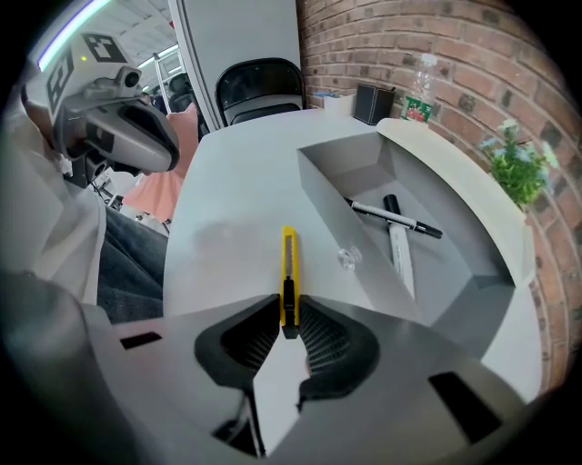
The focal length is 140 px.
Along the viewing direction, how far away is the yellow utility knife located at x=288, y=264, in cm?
About 13 centimetres.
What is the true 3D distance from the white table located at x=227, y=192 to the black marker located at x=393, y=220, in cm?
About 22 centimetres.
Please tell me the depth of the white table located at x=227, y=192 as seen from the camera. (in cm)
About 20 centimetres.
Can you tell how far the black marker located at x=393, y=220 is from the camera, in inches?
About 4 inches.
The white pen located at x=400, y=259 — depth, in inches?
About 4 inches.
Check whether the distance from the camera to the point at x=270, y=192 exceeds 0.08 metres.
Yes.
